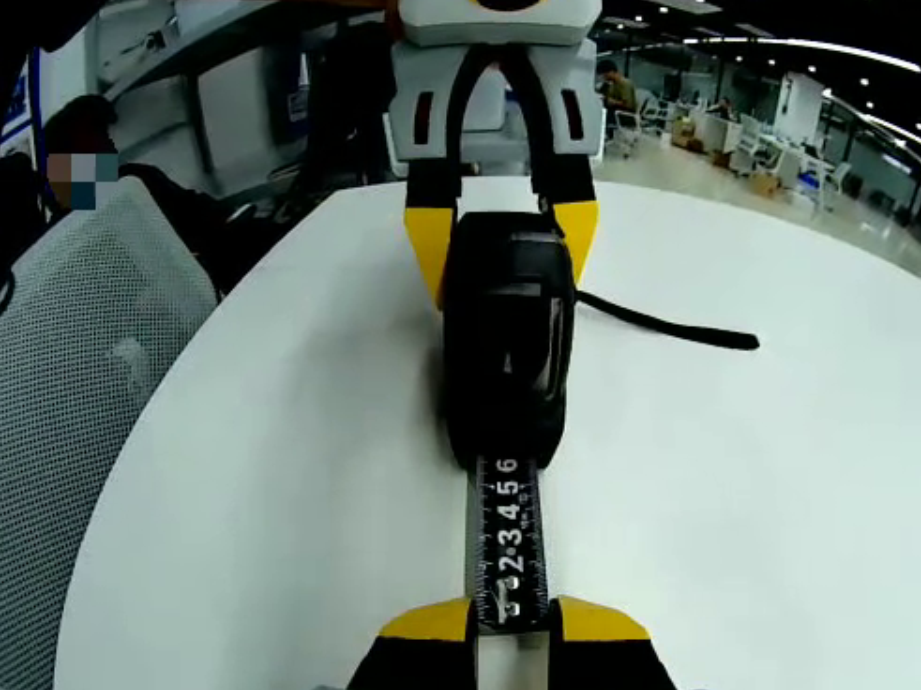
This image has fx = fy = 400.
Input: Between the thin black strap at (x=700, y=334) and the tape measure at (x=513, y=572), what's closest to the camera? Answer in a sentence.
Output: That would be the tape measure.
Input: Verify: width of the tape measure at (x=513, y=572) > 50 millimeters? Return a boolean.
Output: False
